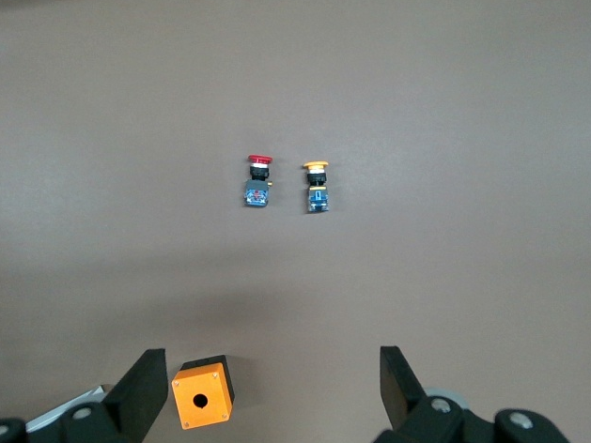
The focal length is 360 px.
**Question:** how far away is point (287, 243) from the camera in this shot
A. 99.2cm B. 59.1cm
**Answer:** B.

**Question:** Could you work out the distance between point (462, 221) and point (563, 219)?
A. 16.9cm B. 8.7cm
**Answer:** A.

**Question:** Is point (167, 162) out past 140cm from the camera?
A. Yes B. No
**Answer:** B.

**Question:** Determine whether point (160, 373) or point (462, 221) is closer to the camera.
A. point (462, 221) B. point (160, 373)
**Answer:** B.

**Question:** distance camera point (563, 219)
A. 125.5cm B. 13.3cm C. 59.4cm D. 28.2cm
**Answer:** C.

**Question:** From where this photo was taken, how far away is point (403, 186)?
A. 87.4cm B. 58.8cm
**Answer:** B.

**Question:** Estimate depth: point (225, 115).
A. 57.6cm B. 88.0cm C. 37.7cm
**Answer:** A.

